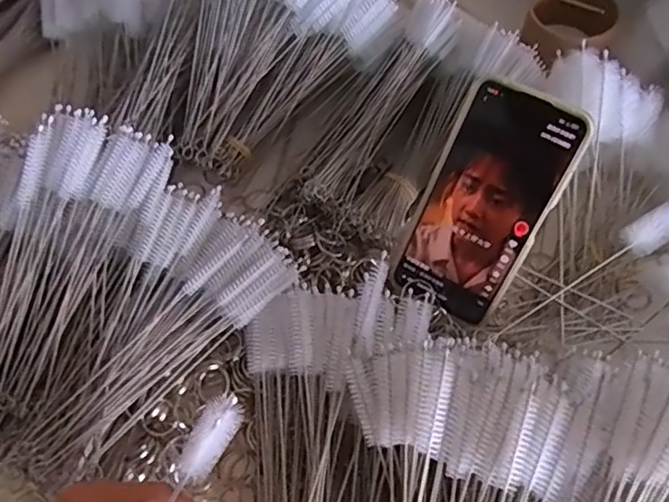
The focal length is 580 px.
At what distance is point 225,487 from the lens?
38.1 cm

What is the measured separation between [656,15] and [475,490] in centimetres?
43.1

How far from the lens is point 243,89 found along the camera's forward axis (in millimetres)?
476

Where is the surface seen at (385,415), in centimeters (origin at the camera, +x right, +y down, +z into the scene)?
(2.9, 9.4, 32.8)

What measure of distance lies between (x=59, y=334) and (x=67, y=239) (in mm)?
65

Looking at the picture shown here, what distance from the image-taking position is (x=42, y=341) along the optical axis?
1.289ft

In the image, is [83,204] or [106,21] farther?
[106,21]

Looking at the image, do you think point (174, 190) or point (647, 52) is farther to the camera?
point (647, 52)

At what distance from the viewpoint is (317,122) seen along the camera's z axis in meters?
0.503

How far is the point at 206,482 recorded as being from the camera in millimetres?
383

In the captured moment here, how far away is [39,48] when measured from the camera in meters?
0.567

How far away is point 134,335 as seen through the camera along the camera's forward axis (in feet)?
1.279

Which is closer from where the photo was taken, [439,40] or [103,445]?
[103,445]

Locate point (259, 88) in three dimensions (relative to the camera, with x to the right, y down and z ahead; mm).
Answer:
(-62, -134, 477)

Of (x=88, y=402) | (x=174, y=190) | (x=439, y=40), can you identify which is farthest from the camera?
(x=439, y=40)

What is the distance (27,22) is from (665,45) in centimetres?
59.3

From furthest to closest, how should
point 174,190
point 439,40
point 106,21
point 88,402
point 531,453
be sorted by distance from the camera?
point 106,21, point 439,40, point 174,190, point 88,402, point 531,453

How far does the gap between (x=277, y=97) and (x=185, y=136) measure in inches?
3.29

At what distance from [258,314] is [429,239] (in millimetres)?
132

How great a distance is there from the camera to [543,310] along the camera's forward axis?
1.364 ft

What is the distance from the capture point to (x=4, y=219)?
0.397m

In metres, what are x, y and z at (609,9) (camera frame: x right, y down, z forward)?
(0.243, -0.213, 0.510)

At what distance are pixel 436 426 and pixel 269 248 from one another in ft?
0.558
